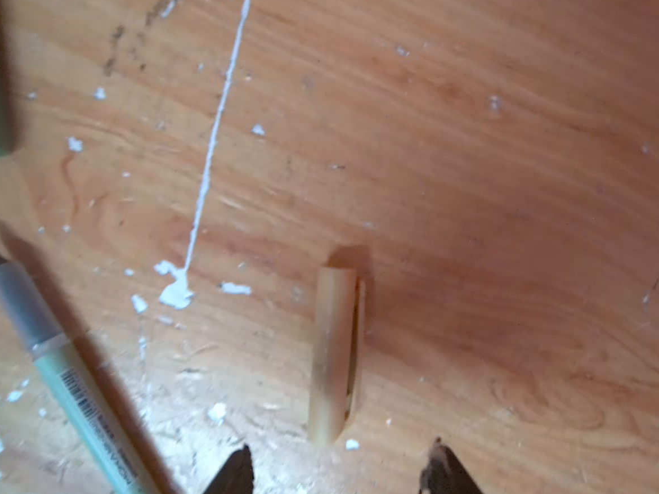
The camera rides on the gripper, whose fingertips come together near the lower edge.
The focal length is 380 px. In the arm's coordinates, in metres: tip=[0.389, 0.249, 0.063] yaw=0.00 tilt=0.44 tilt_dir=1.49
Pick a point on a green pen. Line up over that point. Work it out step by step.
Green pen: at (58, 362)
Where the gripper would land: (340, 407)
Error right in the image ≈ -0.097 m
Error up in the image ≈ 0.015 m
Image right, in the arm's axes = (cos(yaw), sin(yaw)) = (cos(0.00), sin(0.00)) = (1.000, 0.000)
Image up, in the arm's axes = (-sin(yaw), cos(yaw)) = (0.000, 1.000)
Move = error right × image right + error up × image up = -0.097 × (1.000, 0.000) + 0.015 × (0.000, 1.000) = (-0.097, 0.015) m
Target = tip + move = (0.389, 0.249) + (-0.097, 0.015) = (0.292, 0.264) m
Length of the move = √((-0.097)² + 0.015²) = 0.098 m
Lined up before the move (within 0.02 m)? 0.098 ≥ 0.02, so no
